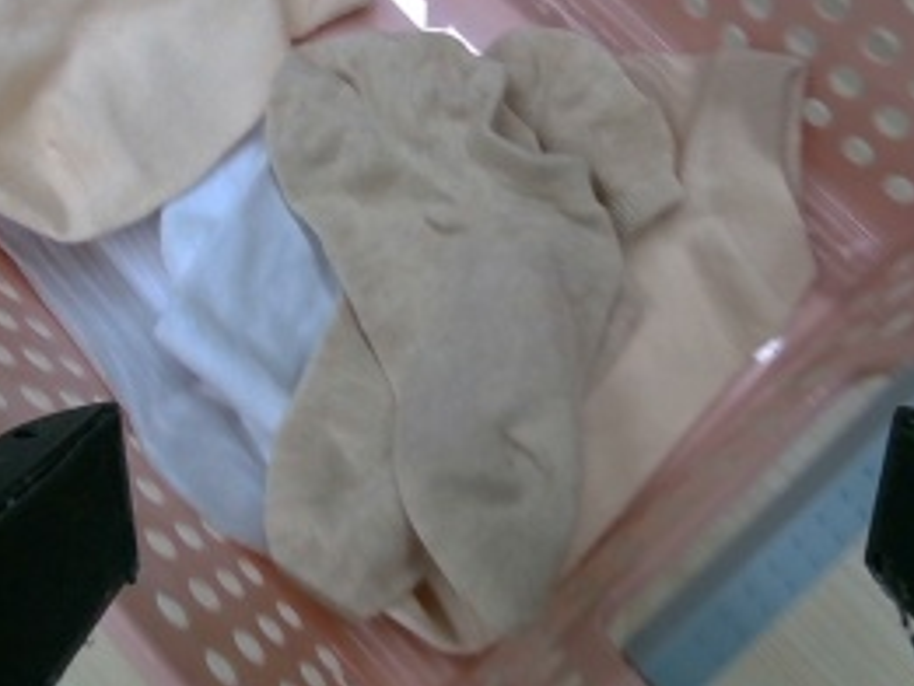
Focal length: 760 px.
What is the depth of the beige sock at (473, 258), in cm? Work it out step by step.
Physical size ~ 15.5 cm
Endpoints: (470, 607), (475, 57)
Size in the image = sqrt((475 - 470)**2 + (607 - 57)**2) = 550 px
Depth = focal length * physical size / size in the image = 760 * 15.5 / 550 = 21.4 cm
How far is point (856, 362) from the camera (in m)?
0.17
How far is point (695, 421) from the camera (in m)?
0.21
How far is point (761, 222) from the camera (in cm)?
20.7
